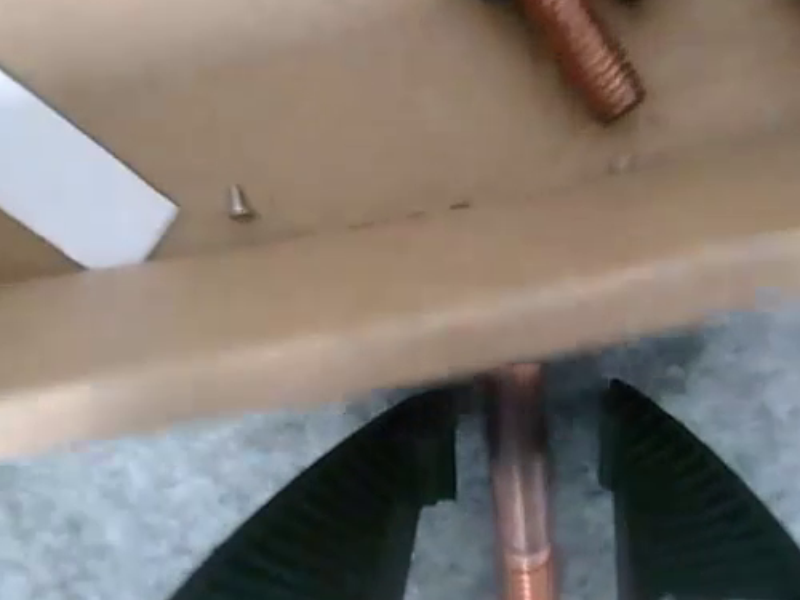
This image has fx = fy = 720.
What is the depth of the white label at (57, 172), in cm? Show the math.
Actual span: about 1.8 cm
Edges: (19, 222), (86, 134)
Apparent span = sqrt((86 - 19)^2 + (222 - 134)^2) = 111 px
Distance = focal length * actual span / apparent span = 720 * 1.8 / 111 = 11.7 cm
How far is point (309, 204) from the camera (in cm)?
11.5
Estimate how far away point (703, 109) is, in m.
0.115
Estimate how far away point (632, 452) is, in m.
0.107
